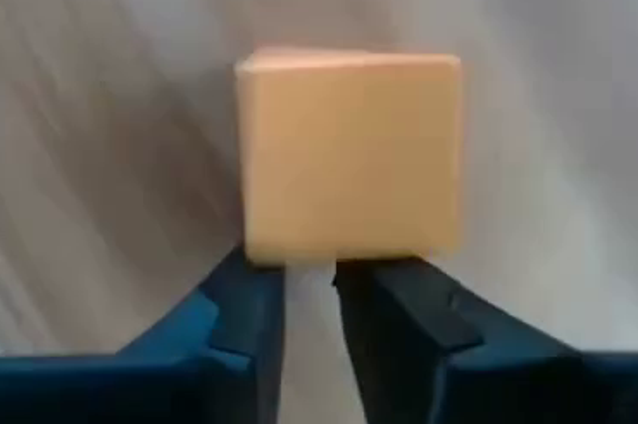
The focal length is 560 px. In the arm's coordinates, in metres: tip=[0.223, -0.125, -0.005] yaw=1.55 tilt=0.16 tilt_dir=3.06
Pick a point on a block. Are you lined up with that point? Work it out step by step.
Block: pixel (347, 111)
Going straight down, the gripper lands at: (315, 225)
Offset right in the picture ≈ 0.001 m
Offset up in the picture ≈ 0.028 m
Picture right, in the arm's axes = (cos(yaw), sin(yaw)) = (cos(1.55), sin(1.55)) = (0.021, 1.000)
Picture up, in the arm's axes = (-sin(yaw), cos(yaw)) = (-1.000, 0.021)
Move = offset right × picture right + offset up × picture up = 0.001 × (0.021, 1.000) + 0.028 × (-1.000, 0.021) = (-0.028, 0.002) m
Goal = tip + move = (0.223, -0.125) + (-0.028, 0.002) = (0.195, -0.123) m
Distance to move = √((-0.028)² + 0.002²) = 0.028 m
Lined up (within 0.02 m)? 0.028 ≥ 0.02, so no
